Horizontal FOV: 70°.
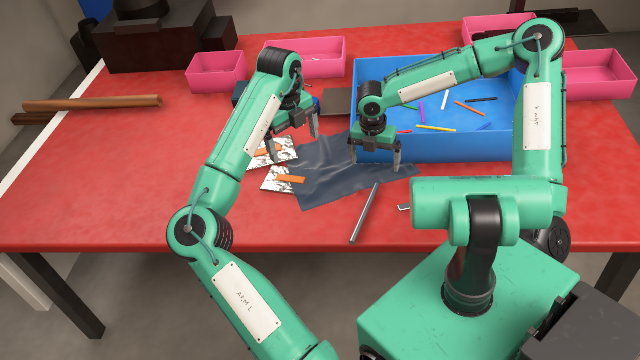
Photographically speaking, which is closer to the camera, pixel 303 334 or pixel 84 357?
pixel 303 334

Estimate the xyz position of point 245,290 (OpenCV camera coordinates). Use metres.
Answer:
(-0.123, 0.182, 0.755)

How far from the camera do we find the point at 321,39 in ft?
6.669

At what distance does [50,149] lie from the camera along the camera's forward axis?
180.4 cm

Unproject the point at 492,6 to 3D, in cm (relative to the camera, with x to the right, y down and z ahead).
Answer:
(126.5, -127.2, 335.8)

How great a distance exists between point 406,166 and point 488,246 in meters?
0.913

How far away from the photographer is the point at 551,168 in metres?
0.888

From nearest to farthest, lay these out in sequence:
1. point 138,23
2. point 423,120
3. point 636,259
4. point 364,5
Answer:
point 636,259, point 423,120, point 138,23, point 364,5

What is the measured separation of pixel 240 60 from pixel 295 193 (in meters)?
0.789

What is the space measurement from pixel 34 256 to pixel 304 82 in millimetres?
1232

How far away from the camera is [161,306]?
2152mm

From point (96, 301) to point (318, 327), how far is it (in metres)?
1.099

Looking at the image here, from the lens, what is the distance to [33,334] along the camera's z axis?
6.961 feet

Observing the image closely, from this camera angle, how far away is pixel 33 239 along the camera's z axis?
4.800 feet

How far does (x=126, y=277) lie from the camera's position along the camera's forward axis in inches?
90.42

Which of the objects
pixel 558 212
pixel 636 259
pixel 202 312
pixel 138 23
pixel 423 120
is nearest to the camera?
pixel 558 212

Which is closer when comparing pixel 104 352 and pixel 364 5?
pixel 104 352

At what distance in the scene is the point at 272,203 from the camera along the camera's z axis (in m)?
1.459

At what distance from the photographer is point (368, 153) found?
1.496m

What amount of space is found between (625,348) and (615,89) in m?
1.347

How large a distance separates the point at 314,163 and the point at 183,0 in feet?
3.934

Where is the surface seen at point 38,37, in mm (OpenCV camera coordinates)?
(-2191, -1109, 3565)
